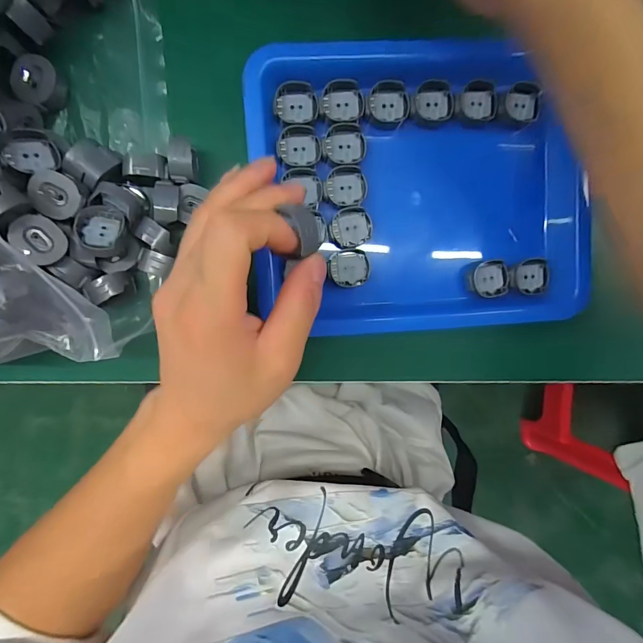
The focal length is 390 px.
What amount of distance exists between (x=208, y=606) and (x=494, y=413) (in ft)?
3.342

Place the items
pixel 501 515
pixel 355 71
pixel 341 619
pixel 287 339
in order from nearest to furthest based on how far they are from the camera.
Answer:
pixel 287 339 < pixel 341 619 < pixel 355 71 < pixel 501 515

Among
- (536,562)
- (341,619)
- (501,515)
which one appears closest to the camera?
(341,619)

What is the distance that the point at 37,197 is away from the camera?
0.219 metres

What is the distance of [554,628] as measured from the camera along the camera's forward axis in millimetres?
186

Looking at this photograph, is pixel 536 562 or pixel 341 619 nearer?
pixel 341 619

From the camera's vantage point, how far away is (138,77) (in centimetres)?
24.8

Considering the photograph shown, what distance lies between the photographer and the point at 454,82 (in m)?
0.249

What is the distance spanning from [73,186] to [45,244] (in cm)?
3.7

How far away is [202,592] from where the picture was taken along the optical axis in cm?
21.1

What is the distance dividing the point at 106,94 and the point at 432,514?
13.96 inches

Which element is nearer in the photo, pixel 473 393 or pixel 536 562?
pixel 536 562

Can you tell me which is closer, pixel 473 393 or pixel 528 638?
pixel 528 638

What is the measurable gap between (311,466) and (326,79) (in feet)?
0.949

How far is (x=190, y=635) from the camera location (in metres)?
0.193

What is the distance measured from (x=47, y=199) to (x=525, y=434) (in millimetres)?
1109

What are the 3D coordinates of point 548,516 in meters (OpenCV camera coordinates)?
(0.572, 0.491, 0.969)

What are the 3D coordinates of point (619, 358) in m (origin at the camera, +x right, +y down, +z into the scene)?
(0.196, 0.024, 0.253)

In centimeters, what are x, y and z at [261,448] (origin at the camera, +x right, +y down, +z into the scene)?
(-5.2, 11.1, 33.5)

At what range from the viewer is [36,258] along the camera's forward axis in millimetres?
221

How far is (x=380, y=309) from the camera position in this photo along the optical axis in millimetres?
276

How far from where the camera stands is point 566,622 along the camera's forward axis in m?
0.186
